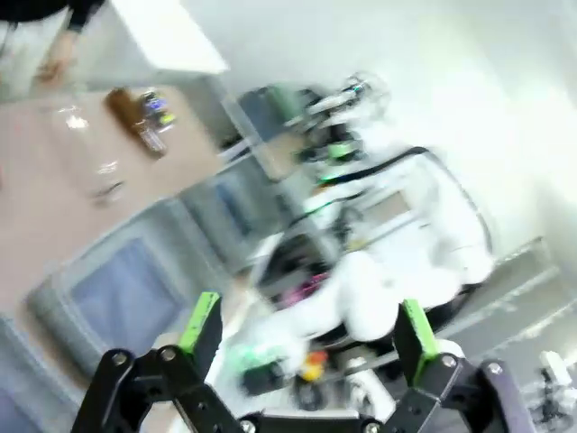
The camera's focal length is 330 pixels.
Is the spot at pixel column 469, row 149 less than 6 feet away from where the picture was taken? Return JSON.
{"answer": false}
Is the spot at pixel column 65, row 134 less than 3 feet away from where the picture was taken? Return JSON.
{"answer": true}
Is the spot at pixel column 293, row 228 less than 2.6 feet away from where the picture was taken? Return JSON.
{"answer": false}
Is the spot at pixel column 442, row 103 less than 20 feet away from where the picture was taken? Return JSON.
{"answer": true}
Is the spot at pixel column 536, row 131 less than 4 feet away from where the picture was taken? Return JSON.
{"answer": false}
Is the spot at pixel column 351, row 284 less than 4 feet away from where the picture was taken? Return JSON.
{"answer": true}
